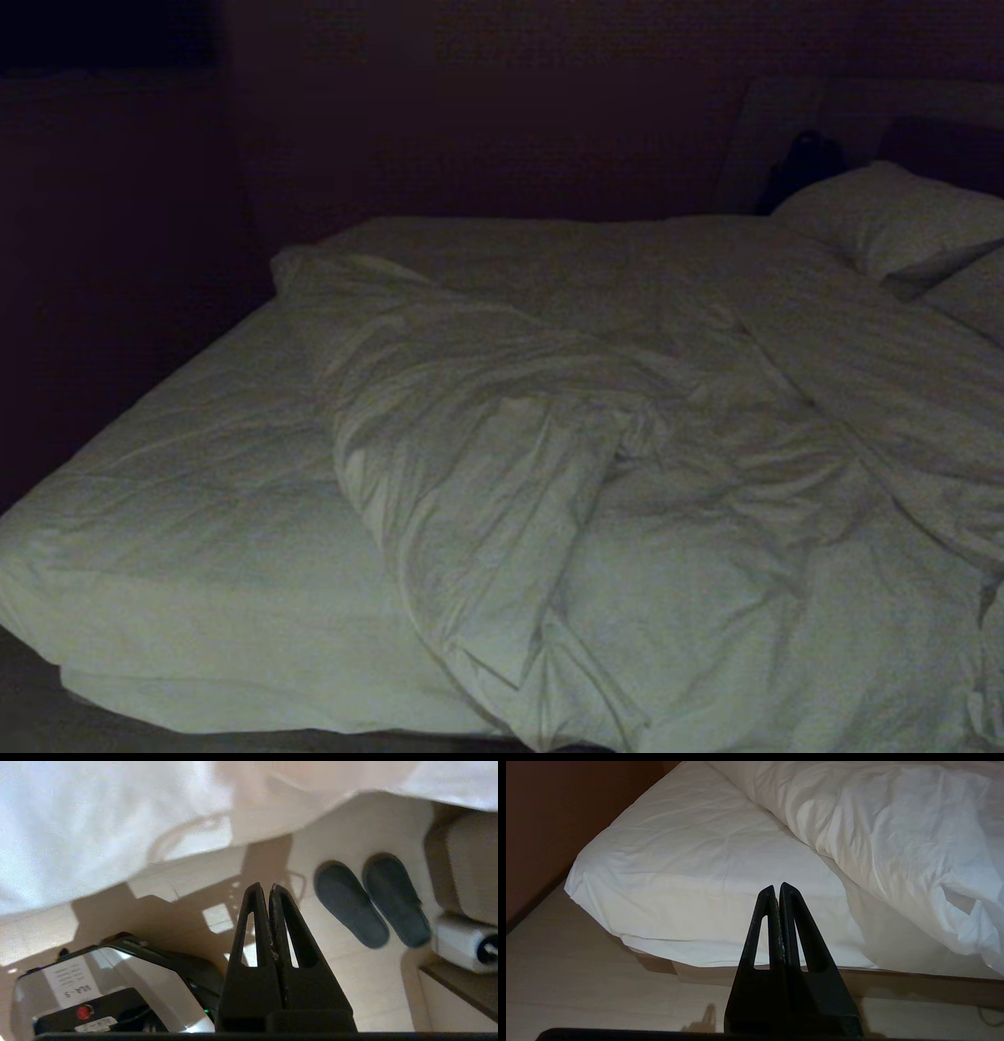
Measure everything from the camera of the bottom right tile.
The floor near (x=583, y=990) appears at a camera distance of 938 mm.
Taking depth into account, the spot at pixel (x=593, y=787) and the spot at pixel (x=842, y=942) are 1726 mm apart.
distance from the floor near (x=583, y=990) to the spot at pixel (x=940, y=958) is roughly 1141 mm
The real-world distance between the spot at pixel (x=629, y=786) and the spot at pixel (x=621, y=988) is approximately 1562 mm.
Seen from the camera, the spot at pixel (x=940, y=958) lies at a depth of 572 mm.
